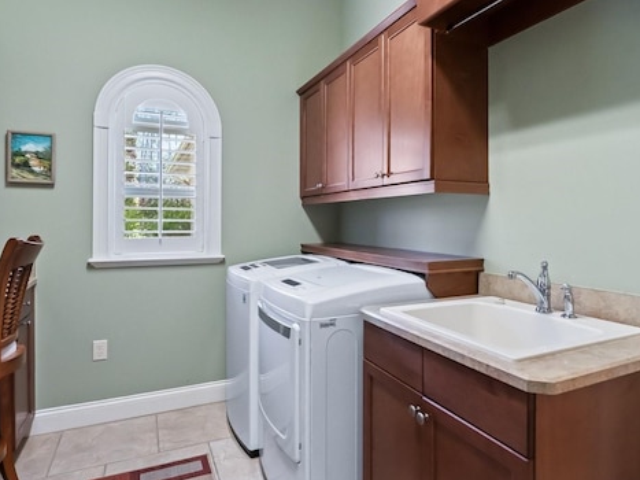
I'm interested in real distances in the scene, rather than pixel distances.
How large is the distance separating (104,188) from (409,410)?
225 cm

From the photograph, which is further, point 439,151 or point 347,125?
point 347,125

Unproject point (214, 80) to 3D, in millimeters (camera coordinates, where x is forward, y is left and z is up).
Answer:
(2972, 714, 1098)

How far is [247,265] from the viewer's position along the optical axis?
2.77 metres

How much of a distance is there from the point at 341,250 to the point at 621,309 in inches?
63.3

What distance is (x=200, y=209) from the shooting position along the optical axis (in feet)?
9.85

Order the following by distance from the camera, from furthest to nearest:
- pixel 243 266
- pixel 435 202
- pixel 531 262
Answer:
pixel 243 266
pixel 435 202
pixel 531 262

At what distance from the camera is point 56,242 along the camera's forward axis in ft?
8.86

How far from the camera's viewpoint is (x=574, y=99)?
4.81 ft

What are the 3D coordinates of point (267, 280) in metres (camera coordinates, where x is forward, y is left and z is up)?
(2.21, 0.25, -0.19)

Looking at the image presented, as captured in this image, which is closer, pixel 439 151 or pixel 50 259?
pixel 439 151

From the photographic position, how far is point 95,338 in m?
2.82

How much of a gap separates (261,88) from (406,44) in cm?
146

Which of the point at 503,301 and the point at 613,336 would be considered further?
the point at 503,301

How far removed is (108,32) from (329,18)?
5.07ft

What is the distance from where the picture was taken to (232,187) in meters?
3.06

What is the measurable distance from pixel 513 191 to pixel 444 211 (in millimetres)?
498

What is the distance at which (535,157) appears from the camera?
5.39 ft

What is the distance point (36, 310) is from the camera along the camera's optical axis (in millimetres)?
2688

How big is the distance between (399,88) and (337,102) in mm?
702

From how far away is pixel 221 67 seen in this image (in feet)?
9.79

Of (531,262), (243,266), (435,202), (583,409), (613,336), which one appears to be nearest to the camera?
(583,409)

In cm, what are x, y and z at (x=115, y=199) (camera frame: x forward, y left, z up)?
(280, 125, 26)
